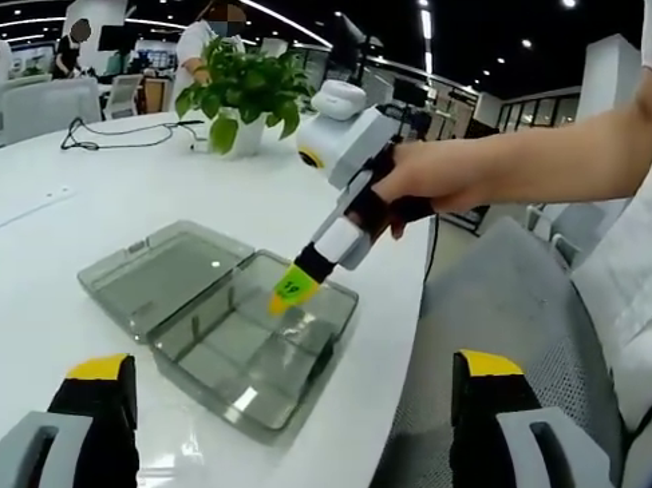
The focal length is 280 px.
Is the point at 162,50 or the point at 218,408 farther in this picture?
the point at 162,50

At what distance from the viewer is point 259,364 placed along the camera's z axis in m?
0.227

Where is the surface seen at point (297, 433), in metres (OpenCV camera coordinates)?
(-0.017, 0.147, 0.182)

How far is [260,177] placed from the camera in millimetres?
600

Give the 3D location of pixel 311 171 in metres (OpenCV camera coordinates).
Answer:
(-0.036, -0.188, 0.717)

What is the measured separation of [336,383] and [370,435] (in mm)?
59

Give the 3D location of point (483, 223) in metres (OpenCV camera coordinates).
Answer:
(1.763, -0.204, 2.781)

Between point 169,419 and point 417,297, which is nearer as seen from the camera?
point 169,419

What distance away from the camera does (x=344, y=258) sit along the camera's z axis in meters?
0.218

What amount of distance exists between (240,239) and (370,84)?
18.620ft

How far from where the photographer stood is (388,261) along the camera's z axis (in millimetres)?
438

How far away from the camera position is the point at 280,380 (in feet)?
0.719

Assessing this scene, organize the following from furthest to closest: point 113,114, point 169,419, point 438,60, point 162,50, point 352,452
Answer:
1. point 438,60
2. point 162,50
3. point 113,114
4. point 352,452
5. point 169,419

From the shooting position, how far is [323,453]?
17.2 centimetres

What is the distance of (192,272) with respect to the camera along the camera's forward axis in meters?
0.265

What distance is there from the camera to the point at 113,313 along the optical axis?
182 mm

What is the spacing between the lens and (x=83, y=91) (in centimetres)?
68.8

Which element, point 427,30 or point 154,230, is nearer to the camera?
point 154,230

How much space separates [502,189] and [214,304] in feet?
0.892

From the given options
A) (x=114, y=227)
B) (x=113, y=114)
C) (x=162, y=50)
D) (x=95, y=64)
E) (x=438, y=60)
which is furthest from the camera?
(x=438, y=60)

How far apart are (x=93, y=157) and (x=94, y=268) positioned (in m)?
0.487

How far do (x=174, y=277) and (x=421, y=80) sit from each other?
600.9cm

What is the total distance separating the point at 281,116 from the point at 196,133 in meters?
0.353
